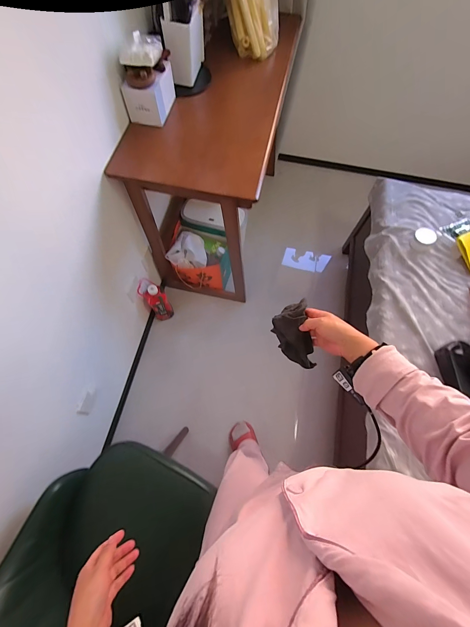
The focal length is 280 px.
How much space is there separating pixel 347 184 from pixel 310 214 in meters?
0.30

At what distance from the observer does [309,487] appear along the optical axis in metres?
0.28

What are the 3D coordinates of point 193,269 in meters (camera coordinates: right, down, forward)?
(-0.183, -0.195, 1.253)

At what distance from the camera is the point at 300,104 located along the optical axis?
4.990 feet

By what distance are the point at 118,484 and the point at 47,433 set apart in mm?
250

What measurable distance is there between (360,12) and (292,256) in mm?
1682

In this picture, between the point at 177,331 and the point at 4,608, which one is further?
the point at 177,331

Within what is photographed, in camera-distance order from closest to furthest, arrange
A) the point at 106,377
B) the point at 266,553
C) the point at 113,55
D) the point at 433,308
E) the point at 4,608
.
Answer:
the point at 266,553
the point at 4,608
the point at 113,55
the point at 433,308
the point at 106,377

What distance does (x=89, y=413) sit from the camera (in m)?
0.97

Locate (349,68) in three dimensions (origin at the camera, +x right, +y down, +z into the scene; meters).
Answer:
(0.591, -1.261, 1.442)

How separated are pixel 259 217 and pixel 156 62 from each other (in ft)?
4.46

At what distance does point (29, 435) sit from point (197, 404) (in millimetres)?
764

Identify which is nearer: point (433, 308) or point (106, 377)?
point (433, 308)

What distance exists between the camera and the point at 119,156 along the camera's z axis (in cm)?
81.4

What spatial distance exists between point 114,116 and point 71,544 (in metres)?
1.10

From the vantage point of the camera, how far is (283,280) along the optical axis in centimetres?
288.6

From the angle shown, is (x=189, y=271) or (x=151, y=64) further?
(x=189, y=271)

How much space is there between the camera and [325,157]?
1741 mm

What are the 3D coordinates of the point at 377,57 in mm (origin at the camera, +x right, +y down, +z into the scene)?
(708, -1275, 1397)

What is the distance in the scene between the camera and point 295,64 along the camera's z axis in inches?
51.25

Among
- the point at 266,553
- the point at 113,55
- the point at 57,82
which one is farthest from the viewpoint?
the point at 113,55

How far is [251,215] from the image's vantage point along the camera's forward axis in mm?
2014

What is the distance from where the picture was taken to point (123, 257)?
1008mm
